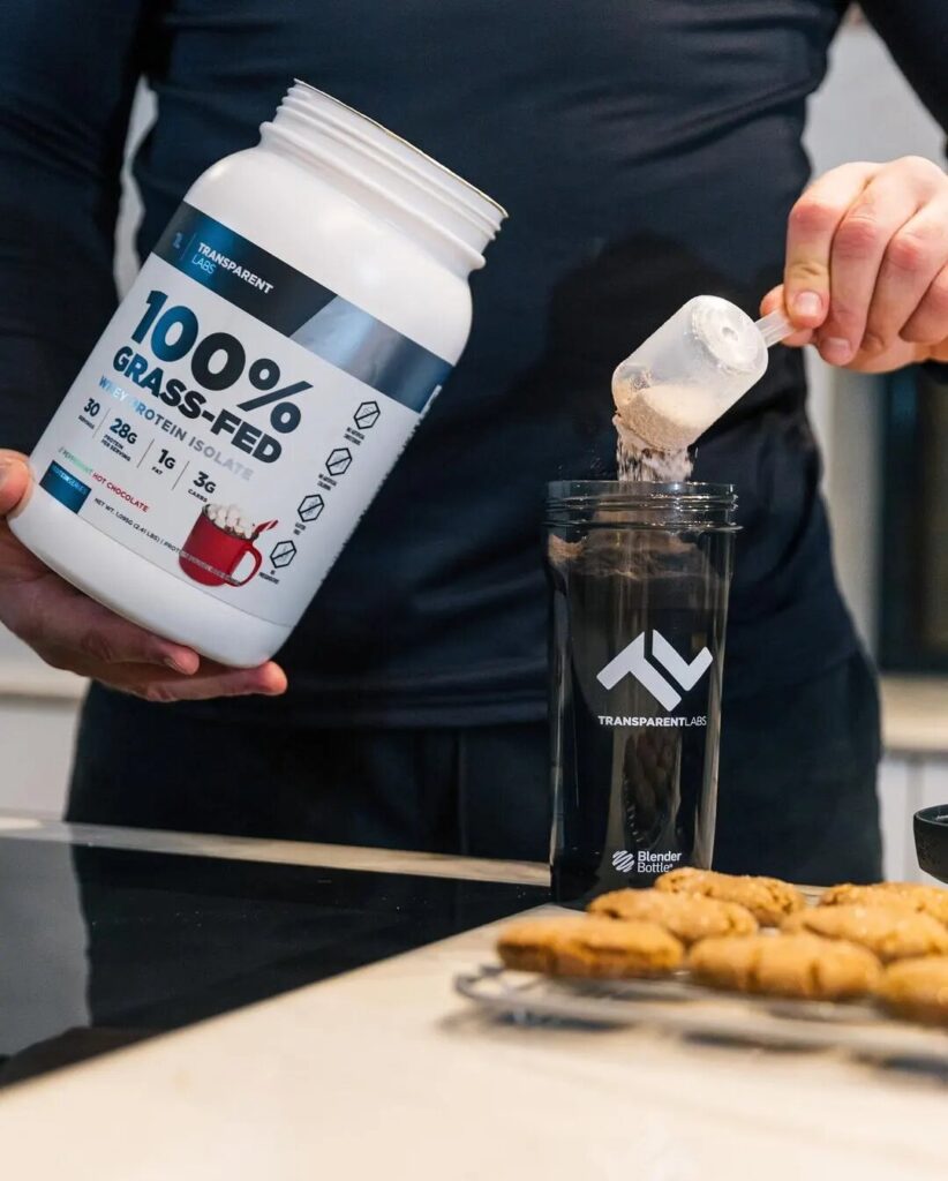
Input: If I'm looking through this camera, how far away is the white plastic container?
Output: 42.6 inches, roughly.
Input: If I'm looking through this camera, how far away is the cookie at (784,965)?
Output: 34.6 inches, roughly.
Input: If I'm looking through this camera, how far away is the surface at (49,54)?
Output: 54.8 inches, roughly.
Input: If I'm looking through this camera, how far away is the white plastic scoop at (691,374)?
Output: 42.9 inches, roughly.
Input: If I'm looking through this camera, how far away is the black shaker bottle?
Output: 42.6 inches, roughly.
Input: If I'm looking through this camera, how far away is the surface at (924,242)?
Output: 45.1 inches, roughly.
Input: Would you say the surface at (747,452) or the surface at (909,232) is farther from the camera?
Output: The surface at (747,452) is the more distant one.
Input: The white plastic container at (261,381) from the black shaker bottle at (636,676), distance?
Output: I get 8.4 inches.
